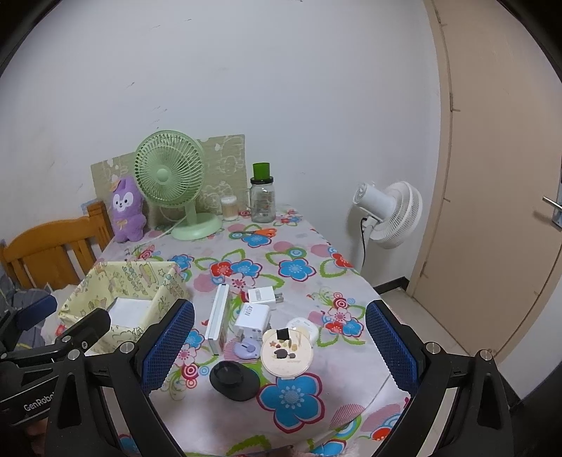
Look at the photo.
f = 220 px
The surface at (370, 296) is how far from the surface at (437, 216)? Answer: Looks like 100.6 centimetres.
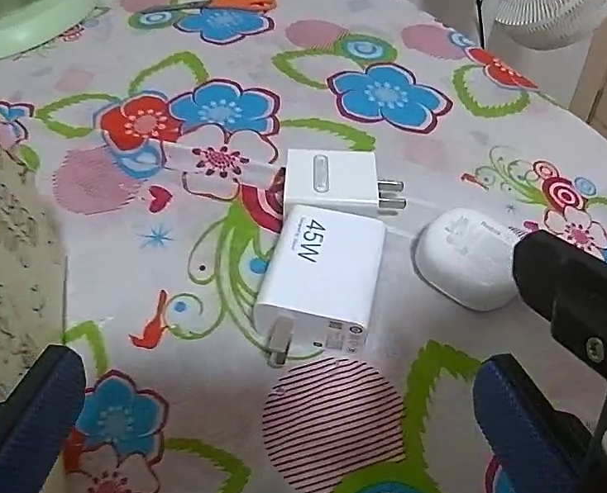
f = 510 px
The surface at (486, 168) is how far from the surface at (273, 140)? Answer: Looks like 13.0 centimetres.
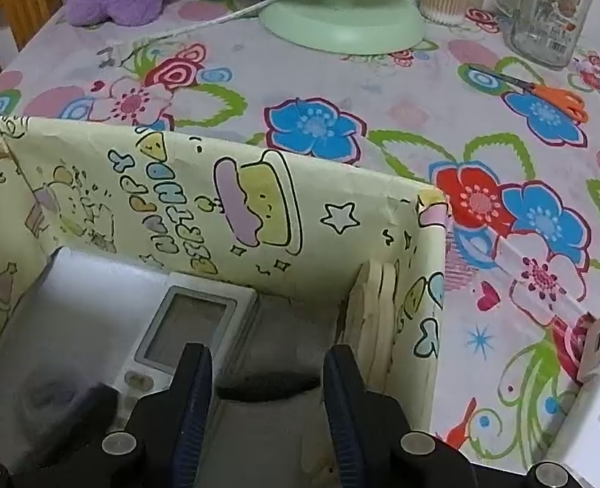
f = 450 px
The surface at (4, 448) is how far from the surface at (420, 352)? Answer: Looks like 18.7 centimetres.
